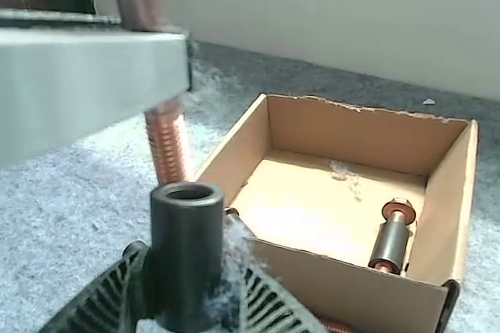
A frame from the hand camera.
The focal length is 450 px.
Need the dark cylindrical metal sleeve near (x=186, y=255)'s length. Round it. 4 centimeters.
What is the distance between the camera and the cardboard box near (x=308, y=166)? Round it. 36 centimeters.
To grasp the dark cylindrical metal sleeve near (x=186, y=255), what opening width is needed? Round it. 2 centimeters.
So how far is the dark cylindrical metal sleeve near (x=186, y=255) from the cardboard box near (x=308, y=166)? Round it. 27 centimeters.
